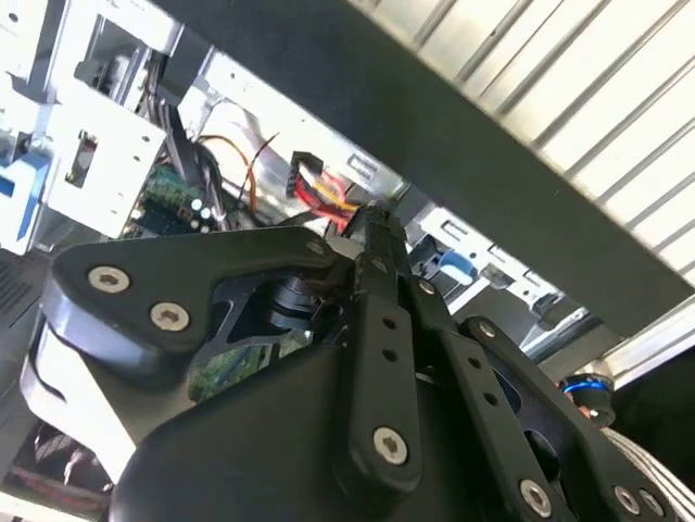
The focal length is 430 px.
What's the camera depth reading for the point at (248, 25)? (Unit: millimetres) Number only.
132
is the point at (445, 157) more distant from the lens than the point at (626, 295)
no
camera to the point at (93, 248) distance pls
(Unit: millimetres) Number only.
76
